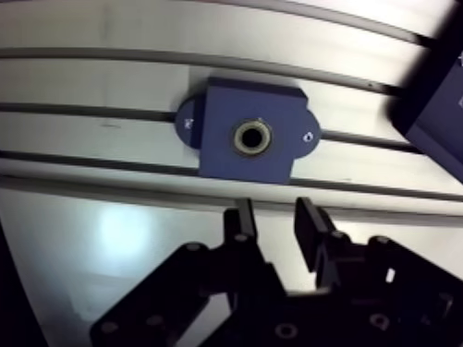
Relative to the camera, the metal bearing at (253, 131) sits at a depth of twenty-seven centimetres.
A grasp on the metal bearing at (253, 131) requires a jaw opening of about three centimetres.
